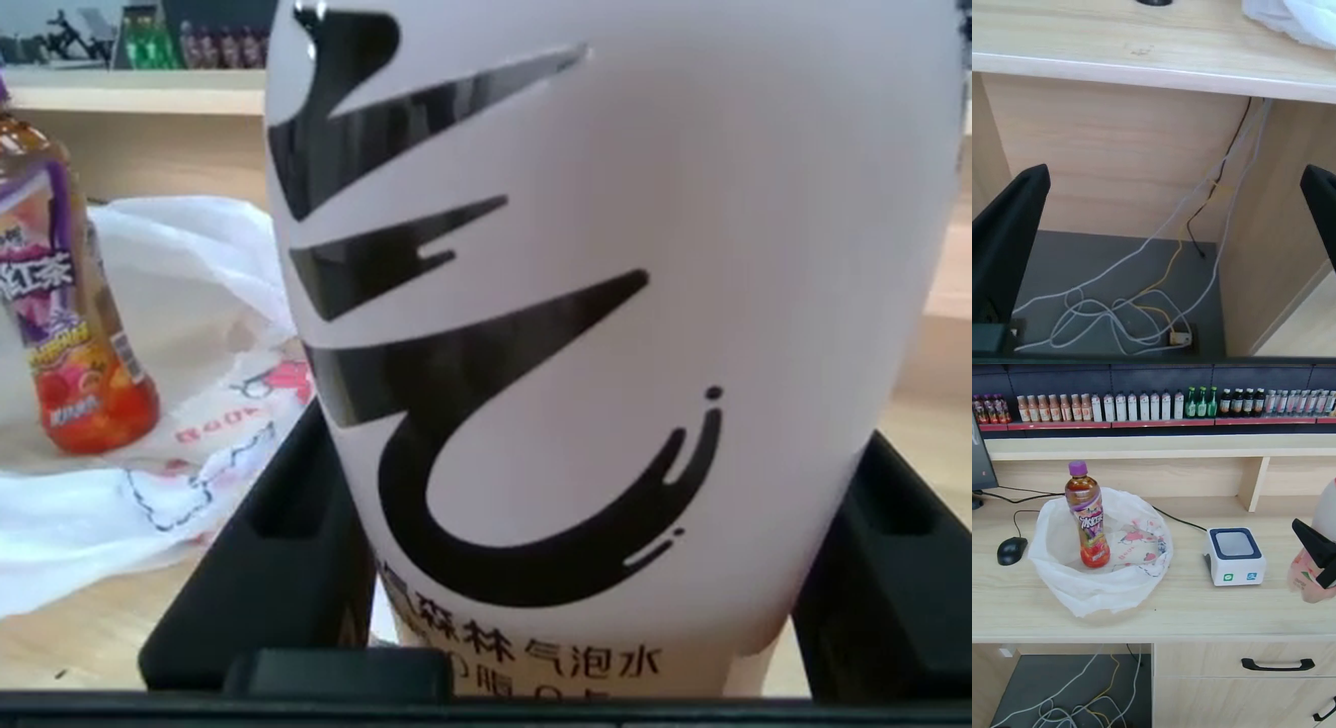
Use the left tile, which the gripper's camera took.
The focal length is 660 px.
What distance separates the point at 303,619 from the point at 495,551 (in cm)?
2.1

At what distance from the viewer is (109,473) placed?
353 mm

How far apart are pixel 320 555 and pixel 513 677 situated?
0.028 m

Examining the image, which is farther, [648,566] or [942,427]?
[942,427]

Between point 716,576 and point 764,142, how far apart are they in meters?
0.046

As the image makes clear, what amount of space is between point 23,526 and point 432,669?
13.66 inches

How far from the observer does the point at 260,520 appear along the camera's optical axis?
8.4 cm

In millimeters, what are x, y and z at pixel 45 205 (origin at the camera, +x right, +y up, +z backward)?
(-230, 84, -357)

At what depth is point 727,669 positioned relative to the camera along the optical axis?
8.2 cm

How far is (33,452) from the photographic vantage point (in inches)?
16.67

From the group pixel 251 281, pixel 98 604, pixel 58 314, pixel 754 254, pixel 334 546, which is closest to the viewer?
pixel 754 254

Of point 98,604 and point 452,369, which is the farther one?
point 98,604

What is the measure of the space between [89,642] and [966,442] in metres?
0.473

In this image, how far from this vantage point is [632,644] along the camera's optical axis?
7.5 centimetres

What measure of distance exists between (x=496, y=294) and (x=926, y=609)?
0.057 meters

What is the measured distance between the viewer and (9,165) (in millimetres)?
345

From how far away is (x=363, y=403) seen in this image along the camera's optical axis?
0.225ft

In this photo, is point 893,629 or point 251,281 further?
point 251,281

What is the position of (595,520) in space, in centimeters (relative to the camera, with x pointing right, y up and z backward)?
(1.1, -1.6, -6.6)

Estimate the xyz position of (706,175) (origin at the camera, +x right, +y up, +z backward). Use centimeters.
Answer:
(1.7, 1.4, -4.9)

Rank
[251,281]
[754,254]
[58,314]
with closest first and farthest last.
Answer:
[754,254]
[58,314]
[251,281]

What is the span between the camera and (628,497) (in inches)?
2.54

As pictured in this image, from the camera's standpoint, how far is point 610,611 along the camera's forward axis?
0.237 feet
